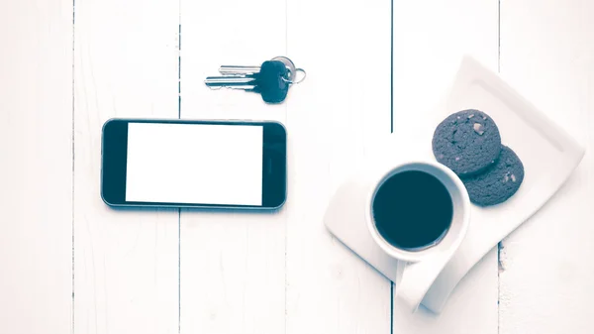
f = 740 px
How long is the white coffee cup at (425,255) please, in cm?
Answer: around 10.1 cm
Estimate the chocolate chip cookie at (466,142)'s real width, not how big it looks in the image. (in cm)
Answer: around 5.0 cm
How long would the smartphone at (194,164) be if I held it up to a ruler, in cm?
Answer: around 14.1 cm
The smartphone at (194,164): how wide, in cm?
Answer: around 6.5 cm
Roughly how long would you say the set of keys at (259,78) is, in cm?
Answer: around 7.6 cm
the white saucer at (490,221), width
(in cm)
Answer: around 11.0 cm
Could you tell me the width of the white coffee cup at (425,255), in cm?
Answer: around 6.5 cm
